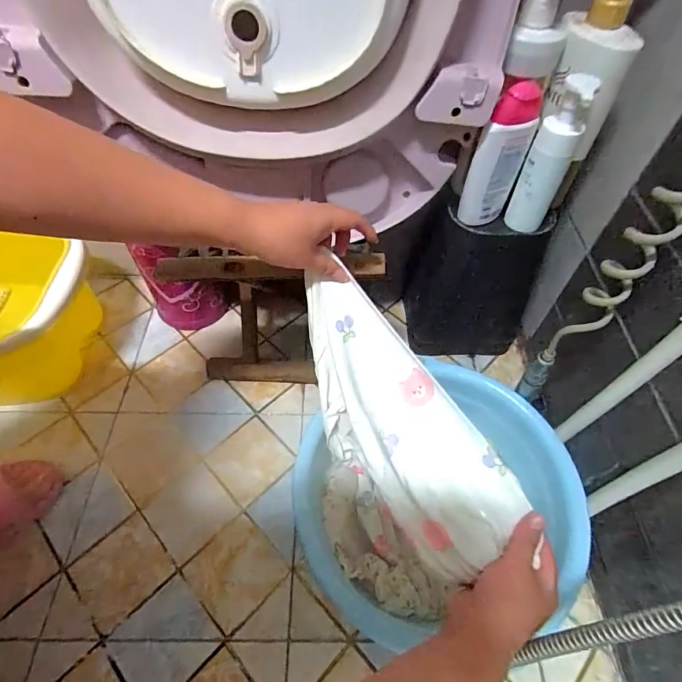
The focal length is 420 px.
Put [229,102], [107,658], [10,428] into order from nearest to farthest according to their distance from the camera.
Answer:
[229,102] → [107,658] → [10,428]

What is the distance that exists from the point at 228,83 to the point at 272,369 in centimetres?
42.1

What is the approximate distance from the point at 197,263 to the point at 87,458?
1.209 ft

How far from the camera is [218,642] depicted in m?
0.50

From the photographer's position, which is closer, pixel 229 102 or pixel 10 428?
pixel 229 102

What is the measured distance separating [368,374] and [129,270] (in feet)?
2.09

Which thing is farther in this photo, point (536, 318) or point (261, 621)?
point (536, 318)

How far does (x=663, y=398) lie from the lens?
0.44m

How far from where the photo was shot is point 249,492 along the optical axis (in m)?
0.61

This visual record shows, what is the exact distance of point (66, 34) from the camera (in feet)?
1.31

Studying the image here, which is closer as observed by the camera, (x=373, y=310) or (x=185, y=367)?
(x=373, y=310)

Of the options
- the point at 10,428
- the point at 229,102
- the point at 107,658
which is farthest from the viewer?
the point at 10,428

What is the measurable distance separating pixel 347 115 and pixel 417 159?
95 millimetres

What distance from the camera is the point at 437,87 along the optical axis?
1.361ft

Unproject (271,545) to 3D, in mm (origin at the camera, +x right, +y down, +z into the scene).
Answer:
(-95, 281, 570)

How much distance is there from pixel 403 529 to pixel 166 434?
1.392ft

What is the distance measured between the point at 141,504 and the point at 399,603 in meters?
0.38

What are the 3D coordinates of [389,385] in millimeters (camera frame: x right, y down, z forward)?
(50, 46, 431)

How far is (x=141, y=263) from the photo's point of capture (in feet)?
2.13

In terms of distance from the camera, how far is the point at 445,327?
0.74 meters

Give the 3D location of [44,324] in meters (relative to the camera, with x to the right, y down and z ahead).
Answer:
(-0.403, -0.022, 0.563)

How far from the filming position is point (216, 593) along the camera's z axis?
0.54 metres

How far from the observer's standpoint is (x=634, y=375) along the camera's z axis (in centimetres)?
45.3
